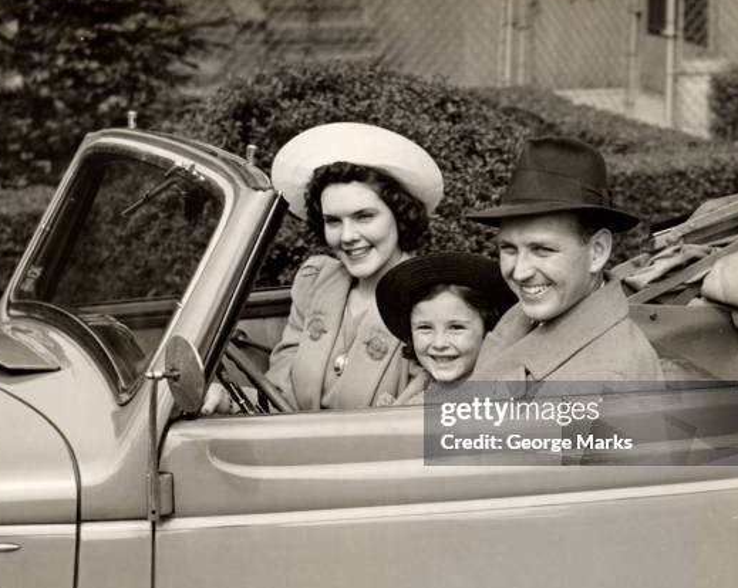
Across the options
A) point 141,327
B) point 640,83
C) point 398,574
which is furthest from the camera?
point 640,83

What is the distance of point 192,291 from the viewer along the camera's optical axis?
2.83 metres

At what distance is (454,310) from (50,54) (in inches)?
217

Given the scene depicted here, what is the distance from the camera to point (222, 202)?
2966 millimetres

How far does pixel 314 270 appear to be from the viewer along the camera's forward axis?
389 cm

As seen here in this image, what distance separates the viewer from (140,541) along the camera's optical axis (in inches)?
105

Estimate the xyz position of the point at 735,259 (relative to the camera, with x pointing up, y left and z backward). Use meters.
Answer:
(0.08, -0.83, -3.30)

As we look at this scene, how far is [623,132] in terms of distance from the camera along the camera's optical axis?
8151mm

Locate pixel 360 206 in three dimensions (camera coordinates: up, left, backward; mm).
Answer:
(215, 21, -3565)

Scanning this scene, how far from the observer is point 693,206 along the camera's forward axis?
287 inches

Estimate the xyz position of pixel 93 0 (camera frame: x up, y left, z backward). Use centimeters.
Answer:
(165, 155, -815)

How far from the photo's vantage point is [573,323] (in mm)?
2997

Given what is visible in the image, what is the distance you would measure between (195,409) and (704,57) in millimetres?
7809

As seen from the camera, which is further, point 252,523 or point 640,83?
point 640,83

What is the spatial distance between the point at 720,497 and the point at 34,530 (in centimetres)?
127

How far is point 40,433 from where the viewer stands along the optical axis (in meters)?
2.80

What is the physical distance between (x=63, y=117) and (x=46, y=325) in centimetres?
515

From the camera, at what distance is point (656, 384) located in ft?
9.34

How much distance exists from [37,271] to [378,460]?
122cm

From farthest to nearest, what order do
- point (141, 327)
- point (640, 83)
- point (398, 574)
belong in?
point (640, 83), point (141, 327), point (398, 574)

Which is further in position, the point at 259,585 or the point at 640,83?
the point at 640,83

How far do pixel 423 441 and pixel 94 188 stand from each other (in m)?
1.25
